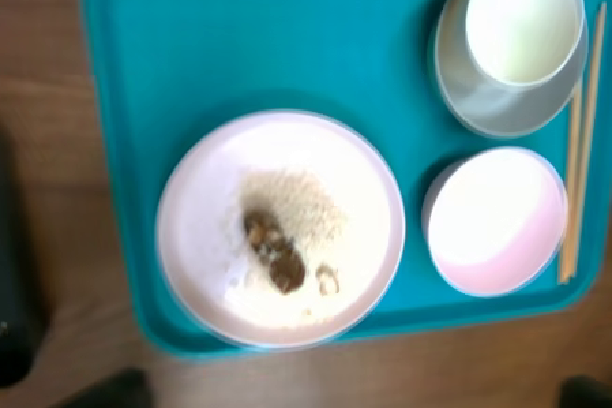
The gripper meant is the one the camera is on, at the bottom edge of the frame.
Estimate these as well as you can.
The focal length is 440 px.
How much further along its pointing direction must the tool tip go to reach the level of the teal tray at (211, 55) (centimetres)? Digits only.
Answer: 26.2
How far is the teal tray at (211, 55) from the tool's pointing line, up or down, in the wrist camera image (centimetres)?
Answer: 4.9 up
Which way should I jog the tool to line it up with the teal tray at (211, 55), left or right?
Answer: left
